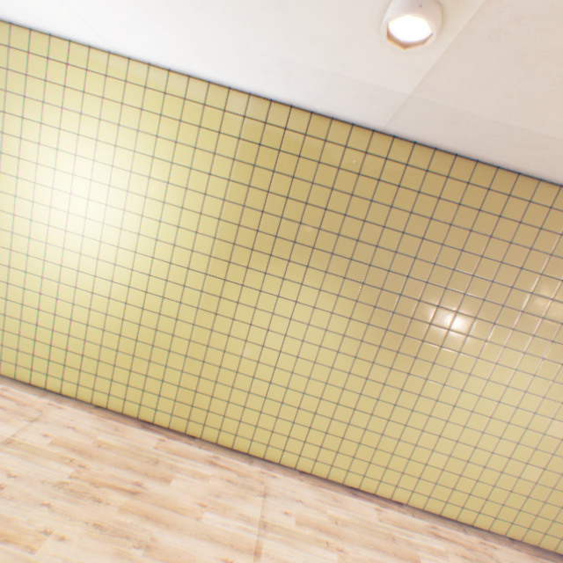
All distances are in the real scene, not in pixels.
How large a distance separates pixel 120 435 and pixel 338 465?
2.93 metres

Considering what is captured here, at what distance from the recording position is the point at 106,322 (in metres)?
3.74

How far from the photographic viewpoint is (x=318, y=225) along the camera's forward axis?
3.28 metres

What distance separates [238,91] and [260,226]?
4.82 ft

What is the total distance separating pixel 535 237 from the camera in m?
3.12

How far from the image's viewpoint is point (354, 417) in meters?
3.72

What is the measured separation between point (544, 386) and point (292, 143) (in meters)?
4.19

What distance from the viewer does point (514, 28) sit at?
1.37 m

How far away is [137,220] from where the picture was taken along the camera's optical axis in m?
3.44

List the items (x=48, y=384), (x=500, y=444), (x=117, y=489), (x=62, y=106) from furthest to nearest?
(x=48, y=384) > (x=500, y=444) > (x=62, y=106) > (x=117, y=489)

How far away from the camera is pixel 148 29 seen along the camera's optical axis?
7.85 ft

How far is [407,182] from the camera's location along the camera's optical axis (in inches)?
123

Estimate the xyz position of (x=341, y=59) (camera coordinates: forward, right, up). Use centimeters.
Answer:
(201, 43, 158)

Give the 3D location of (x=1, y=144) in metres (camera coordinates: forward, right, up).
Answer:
(3.39, -3.38, 1.65)

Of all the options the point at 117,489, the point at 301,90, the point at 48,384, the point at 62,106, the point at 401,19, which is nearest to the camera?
the point at 401,19

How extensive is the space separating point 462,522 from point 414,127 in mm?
5110

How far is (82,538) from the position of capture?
100 inches

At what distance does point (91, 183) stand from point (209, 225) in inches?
60.0

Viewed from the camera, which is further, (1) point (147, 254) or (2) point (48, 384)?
(2) point (48, 384)

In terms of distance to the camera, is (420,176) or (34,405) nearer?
(420,176)

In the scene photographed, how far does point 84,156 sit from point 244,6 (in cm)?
264

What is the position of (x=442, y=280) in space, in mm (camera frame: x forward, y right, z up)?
(3293, 1878, 15)
